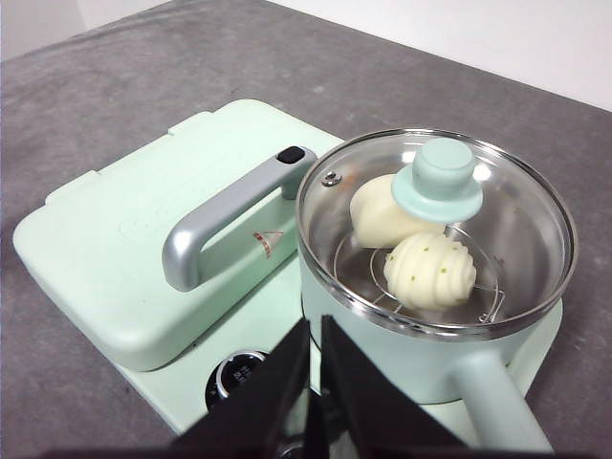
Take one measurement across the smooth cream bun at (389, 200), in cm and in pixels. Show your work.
Real span ≈ 4.7 cm
Endpoints: (382, 176), (401, 240)
Span in the image = √((401 − 382)² + (240 − 176)²) = 67 px
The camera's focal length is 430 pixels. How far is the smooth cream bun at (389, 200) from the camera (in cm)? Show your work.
Depth = focal length × real span ÷ span in the image = 430 × 4.7 ÷ 67 = 30.2 cm
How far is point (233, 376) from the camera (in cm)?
25.4
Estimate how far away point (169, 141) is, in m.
0.397
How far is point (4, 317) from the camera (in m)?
0.365
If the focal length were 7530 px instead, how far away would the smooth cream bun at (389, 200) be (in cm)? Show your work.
Depth = focal length × real span ÷ span in the image = 7530 × 4.7 ÷ 67 = 528.2 cm
